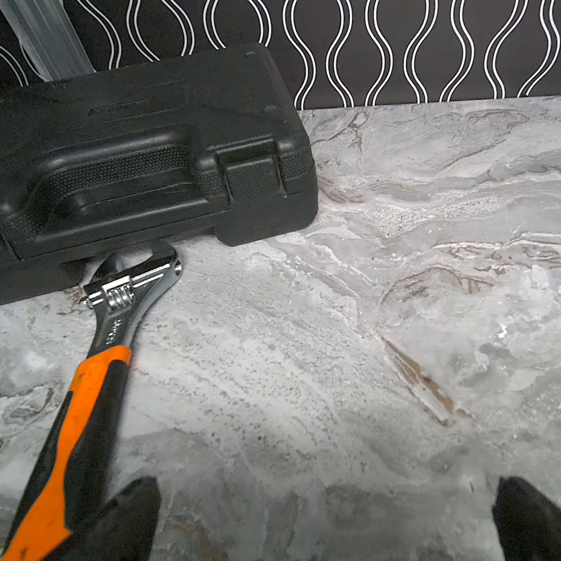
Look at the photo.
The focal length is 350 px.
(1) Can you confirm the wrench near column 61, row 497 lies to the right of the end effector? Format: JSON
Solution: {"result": false}
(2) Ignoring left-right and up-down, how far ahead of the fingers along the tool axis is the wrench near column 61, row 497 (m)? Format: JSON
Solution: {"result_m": 0.029}
